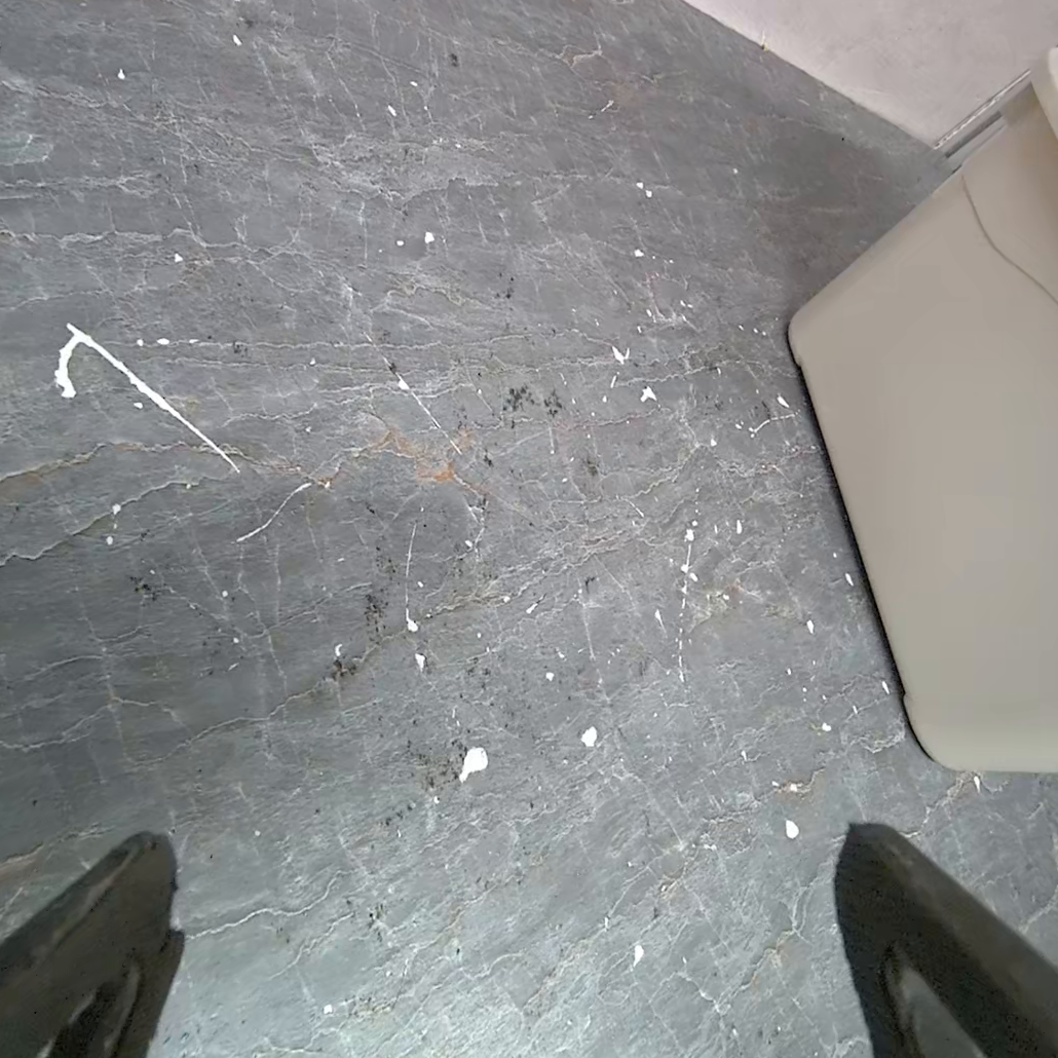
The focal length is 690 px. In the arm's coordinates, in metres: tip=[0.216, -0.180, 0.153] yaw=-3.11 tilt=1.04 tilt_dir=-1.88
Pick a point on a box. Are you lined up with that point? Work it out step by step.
Box: pixel (999, 501)
Going straight down, the gripper lands at: (275, 880)
Error right in the picture ≈ 0.296 m
Error up in the picture ≈ 0.148 m
Picture right, in the arm's axes = (cos(yaw), sin(yaw)) = (cos(-3.11), sin(-3.11)) = (-1.000, -0.032)
Picture up, in the arm's axes = (-sin(yaw), cos(yaw)) = (0.032, -1.000)
Move = error right * picture right + error up * picture up = 0.296 * (-1.000, -0.032) + 0.148 * (0.032, -1.000) = (-0.291, -0.157) m
New position = tip + move = (0.216, -0.180) + (-0.291, -0.157) = (-0.075, -0.337) m
Length of the move = sqrt((-0.291)^2 + (-0.157)^2) = 0.331 m
Lined up (within 0.02 m)? 0.331 >= 0.02, so no
